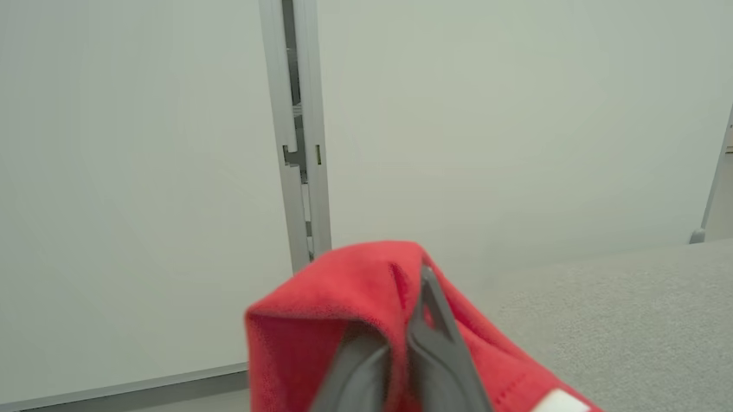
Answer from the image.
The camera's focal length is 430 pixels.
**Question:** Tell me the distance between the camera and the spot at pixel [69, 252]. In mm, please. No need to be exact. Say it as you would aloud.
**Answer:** seven hundred six millimetres

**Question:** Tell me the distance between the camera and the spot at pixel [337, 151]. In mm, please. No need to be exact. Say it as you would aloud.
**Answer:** seven hundred sixty-two millimetres

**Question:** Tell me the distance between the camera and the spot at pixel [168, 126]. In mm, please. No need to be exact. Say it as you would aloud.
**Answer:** six hundred ninety-five millimetres

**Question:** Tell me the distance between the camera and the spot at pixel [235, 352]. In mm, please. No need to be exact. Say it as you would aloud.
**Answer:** eight hundred eighteen millimetres

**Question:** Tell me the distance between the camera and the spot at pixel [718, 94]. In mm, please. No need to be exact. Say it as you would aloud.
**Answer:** nine hundred seven millimetres

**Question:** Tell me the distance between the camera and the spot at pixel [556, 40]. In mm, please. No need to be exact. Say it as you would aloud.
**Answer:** seven hundred ninety-one millimetres

